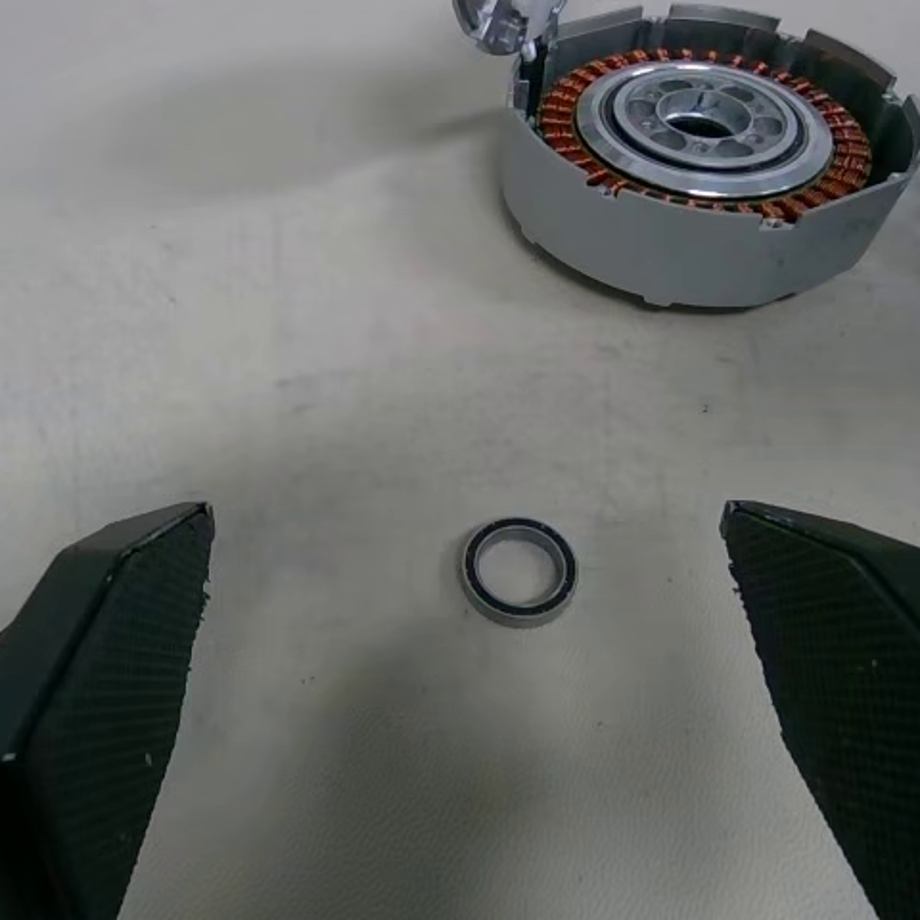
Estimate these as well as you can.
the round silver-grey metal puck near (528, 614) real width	1.9 cm
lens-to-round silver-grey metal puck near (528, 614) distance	12.0 cm
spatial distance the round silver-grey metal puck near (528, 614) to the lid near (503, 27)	12.9 cm
